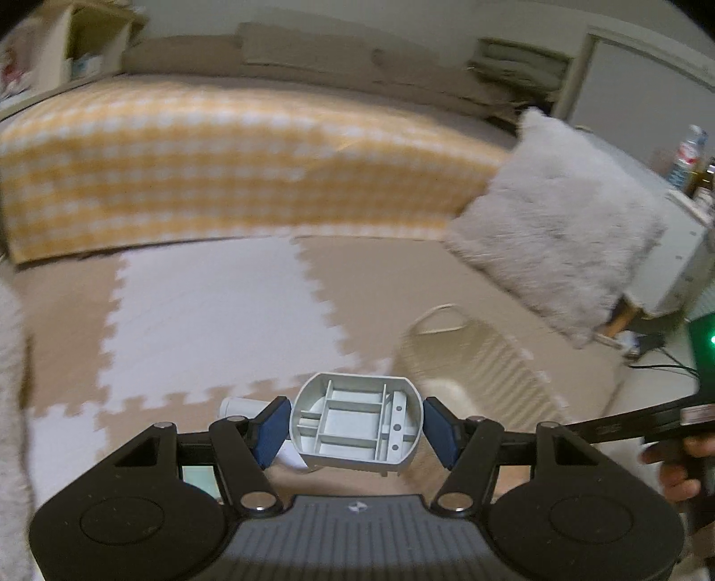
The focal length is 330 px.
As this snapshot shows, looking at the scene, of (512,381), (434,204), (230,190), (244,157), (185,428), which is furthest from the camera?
(434,204)

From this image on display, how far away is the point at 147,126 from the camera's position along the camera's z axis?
0.31 meters

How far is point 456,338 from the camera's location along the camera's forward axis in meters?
0.35

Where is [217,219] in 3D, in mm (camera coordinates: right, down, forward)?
(-216, -166, 467)

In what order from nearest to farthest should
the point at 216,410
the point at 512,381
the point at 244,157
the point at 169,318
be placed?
the point at 216,410 → the point at 512,381 → the point at 169,318 → the point at 244,157

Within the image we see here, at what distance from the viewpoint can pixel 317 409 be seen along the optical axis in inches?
6.05

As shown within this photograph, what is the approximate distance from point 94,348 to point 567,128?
2.791 feet

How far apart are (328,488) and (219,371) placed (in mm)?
164

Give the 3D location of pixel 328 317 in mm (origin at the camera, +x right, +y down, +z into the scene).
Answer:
(-37, -12, 429)

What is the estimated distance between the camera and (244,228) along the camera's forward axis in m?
0.50

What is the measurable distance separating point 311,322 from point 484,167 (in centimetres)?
44.7

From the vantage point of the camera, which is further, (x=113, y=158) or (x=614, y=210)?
(x=614, y=210)

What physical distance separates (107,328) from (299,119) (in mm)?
371

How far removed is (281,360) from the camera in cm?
36.1

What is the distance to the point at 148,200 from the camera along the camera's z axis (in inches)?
15.25

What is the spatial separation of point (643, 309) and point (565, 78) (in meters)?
1.41

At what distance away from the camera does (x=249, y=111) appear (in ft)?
1.18

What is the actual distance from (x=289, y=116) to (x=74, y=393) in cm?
43.4

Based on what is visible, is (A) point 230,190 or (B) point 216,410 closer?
(B) point 216,410

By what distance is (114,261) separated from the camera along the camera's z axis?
0.40 meters

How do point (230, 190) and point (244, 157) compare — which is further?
point (230, 190)

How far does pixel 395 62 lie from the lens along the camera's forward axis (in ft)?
4.49

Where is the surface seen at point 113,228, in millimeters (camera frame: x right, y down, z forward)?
(-367, -148, 390)
